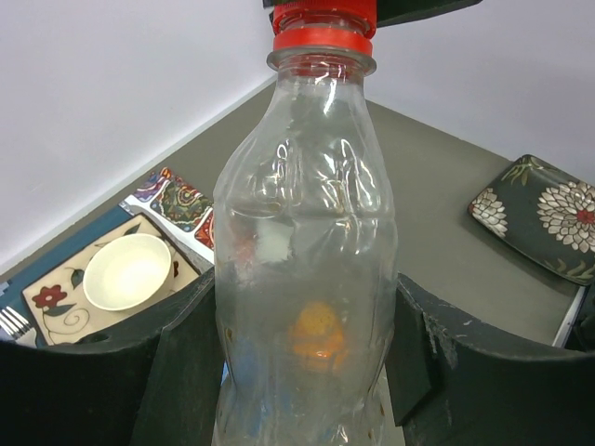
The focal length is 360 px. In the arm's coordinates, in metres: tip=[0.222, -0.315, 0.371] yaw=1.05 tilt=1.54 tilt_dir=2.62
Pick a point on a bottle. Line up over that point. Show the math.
Bottle: pixel (307, 227)
Going straight down, the gripper lands at: (304, 270)
Offset right in the picture ~ 0.004 m
Offset up in the picture ~ -0.023 m (as if seen from straight overhead; perspective puts the point's pixel above the landing spot)
Picture right, in the arm's axes = (cos(yaw), sin(yaw)) = (cos(1.05), sin(1.05)) = (0.498, 0.867)
Picture up, in the arm's axes = (-sin(yaw), cos(yaw)) = (-0.867, 0.498)
Move = offset right * picture right + offset up * picture up = 0.004 * (0.498, 0.867) + (-0.023) * (-0.867, 0.498) = (0.022, -0.008) m
Goal = tip + move = (0.222, -0.315) + (0.022, -0.008) = (0.244, -0.323) m
Length of the move = sqrt(0.022**2 + (-0.008)**2) = 0.023 m
Lined up before moving (within 0.02 m)? 0.023 >= 0.02, so no
